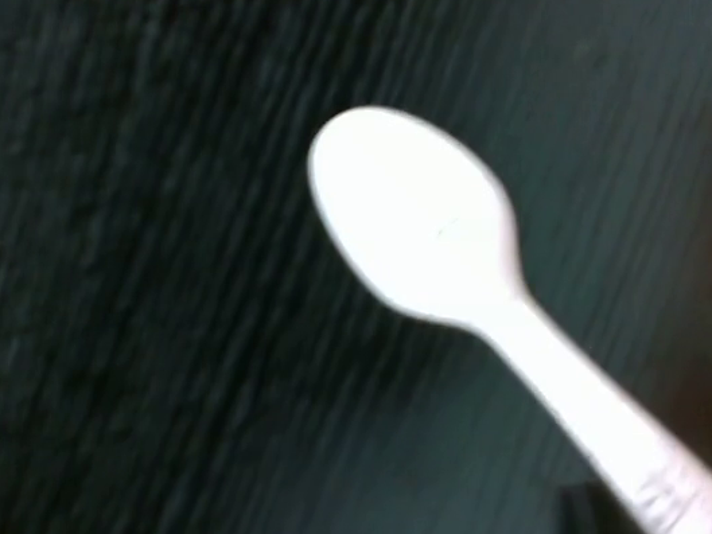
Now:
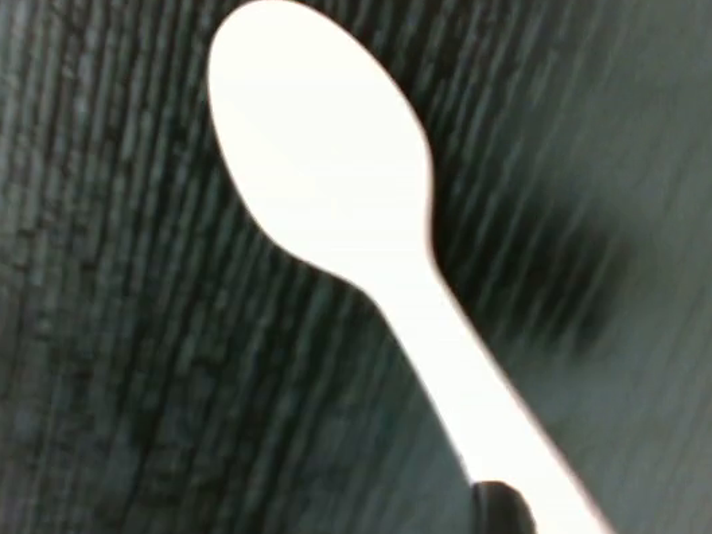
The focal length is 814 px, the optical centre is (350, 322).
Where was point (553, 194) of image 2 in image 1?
[390, 405]
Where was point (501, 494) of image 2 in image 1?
on the gripper
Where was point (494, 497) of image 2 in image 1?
on the gripper
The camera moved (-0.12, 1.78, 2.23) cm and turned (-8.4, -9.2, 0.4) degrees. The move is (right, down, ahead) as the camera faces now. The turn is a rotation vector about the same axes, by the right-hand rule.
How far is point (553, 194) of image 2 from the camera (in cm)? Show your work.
In image 1: (390, 405)
Lens distortion: small
Without the rotation = (390, 405) rotated by (8.4, 9.2, -0.4) degrees = (523, 285)
Shift in y = 285 - 194 = 91 px
Pixels from centre = 285 - 322 = -37 px
Depth = (focal length * move down - pixels from centre * move ahead) / shift = (814 * 1.78 - (-37) * 2.23) / 91 = (1448.92 - (-82.51)) / 91 = 1531.43 / 91 = 16.8 cm
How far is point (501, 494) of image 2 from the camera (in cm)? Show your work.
In image 1: it moves with the camera, so can't triangulate
Estimated depth: about 10.9 cm
